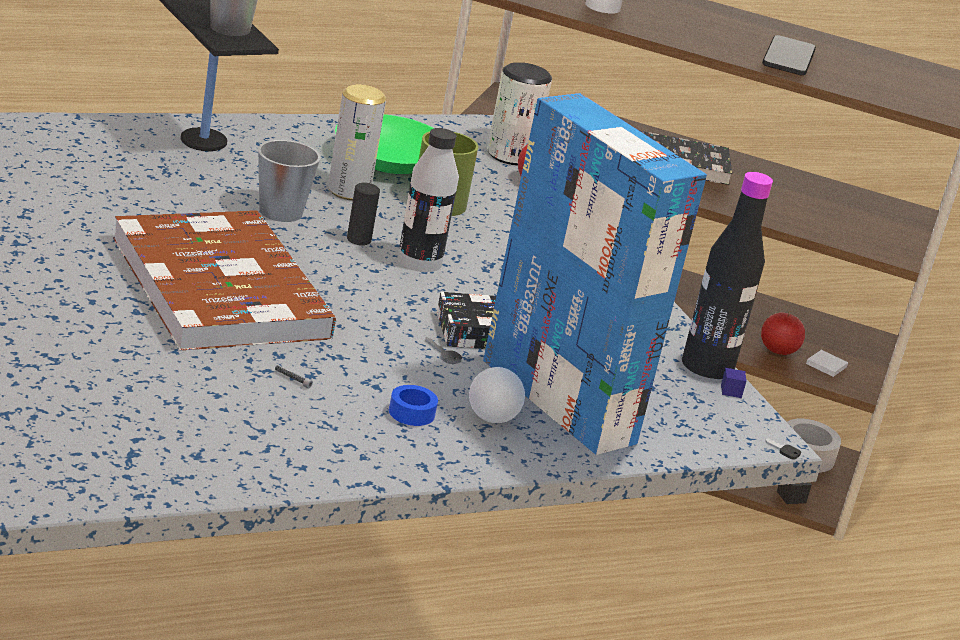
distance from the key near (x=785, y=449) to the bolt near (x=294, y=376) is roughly 0.51 m
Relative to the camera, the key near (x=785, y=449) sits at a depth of 1.98 m.
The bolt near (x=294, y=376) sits 1.93 m from the camera.
